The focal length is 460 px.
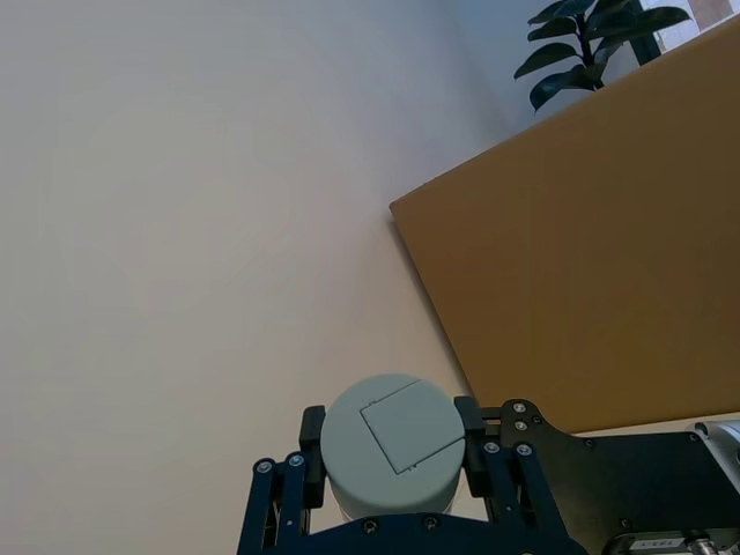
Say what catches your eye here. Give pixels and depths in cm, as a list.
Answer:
- brown cardboard sheet (579,265): 73.3 cm

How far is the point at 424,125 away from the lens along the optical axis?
114.0cm

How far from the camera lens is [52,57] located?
458mm

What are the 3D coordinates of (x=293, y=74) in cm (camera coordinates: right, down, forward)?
(-13.3, -33.1, 76.4)

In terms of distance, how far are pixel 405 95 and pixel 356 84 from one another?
208 millimetres

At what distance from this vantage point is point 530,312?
784 millimetres

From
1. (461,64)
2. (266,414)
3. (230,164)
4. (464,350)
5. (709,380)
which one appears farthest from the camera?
(461,64)

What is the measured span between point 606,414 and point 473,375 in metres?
0.229

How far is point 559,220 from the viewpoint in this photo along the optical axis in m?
0.733

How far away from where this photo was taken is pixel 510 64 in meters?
1.979

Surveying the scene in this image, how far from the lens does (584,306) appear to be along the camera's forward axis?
743mm

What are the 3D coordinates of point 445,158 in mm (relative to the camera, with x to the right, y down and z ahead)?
(192, -292, 1188)

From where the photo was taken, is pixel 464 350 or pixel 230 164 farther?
pixel 464 350

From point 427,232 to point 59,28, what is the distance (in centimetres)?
59.4

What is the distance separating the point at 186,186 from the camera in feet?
1.788

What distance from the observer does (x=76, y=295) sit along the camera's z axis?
0.421m

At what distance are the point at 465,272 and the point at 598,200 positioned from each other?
24.5cm

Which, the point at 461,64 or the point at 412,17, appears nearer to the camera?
the point at 412,17
